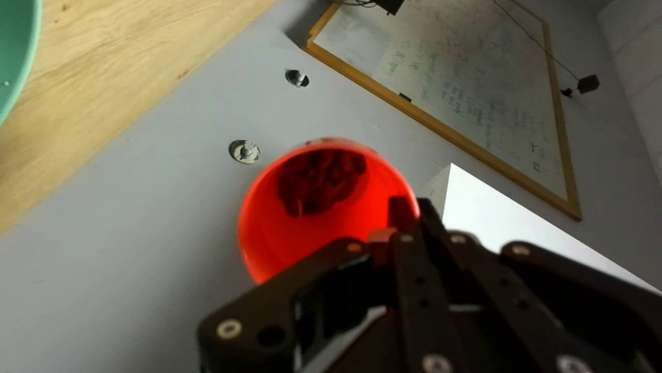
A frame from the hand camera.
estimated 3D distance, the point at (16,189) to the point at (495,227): 67.2 cm
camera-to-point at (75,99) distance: 31.4 cm
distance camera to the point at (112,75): 34.5 cm
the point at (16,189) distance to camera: 30.5 cm
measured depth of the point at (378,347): 8.3 cm
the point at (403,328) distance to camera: 7.8 cm
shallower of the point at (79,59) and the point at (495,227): the point at (79,59)
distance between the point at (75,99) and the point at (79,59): 3.9 cm
